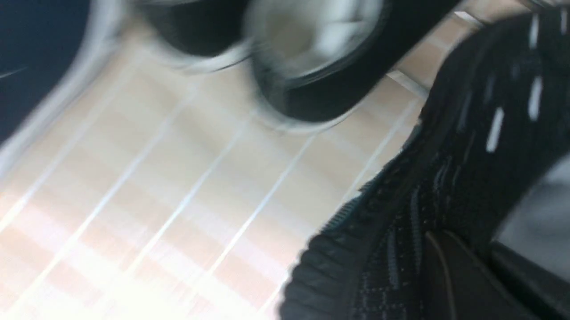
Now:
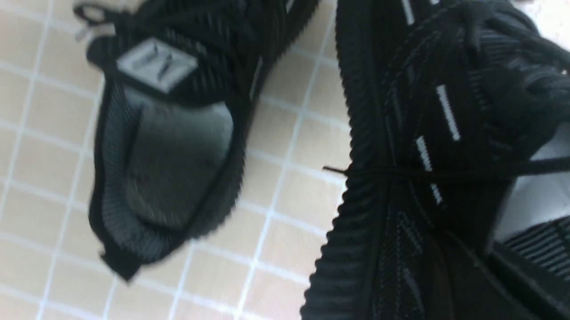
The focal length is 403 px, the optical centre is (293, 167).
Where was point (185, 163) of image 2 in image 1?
out of view
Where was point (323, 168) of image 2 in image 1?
out of view
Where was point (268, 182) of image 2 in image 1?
out of view
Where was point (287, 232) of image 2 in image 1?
out of view
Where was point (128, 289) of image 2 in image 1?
out of view
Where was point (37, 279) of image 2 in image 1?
out of view
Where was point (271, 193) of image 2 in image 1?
out of view
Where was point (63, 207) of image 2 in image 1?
out of view
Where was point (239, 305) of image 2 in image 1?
out of view
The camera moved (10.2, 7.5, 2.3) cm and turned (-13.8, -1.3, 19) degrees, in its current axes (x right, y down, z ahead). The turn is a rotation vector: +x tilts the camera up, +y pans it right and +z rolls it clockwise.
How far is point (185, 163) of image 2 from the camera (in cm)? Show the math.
Same point in image 1: out of view, so can't triangulate
Depth ≈ 27.4 cm
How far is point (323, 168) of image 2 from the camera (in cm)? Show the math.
Same point in image 1: out of view, so can't triangulate
Depth ≈ 30.3 cm
